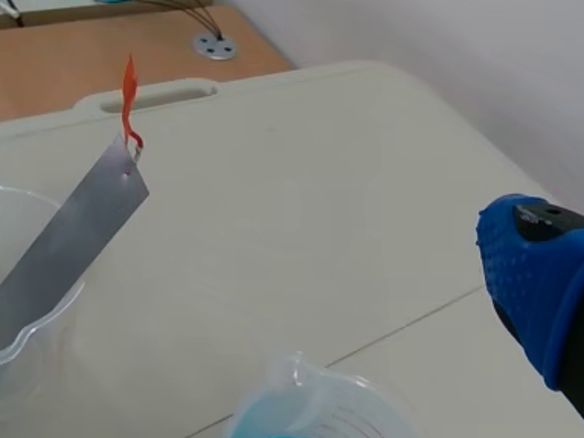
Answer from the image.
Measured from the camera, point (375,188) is 479 millimeters away.
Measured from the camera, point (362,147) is 509 millimeters away.
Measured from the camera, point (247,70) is 937 millimeters away.
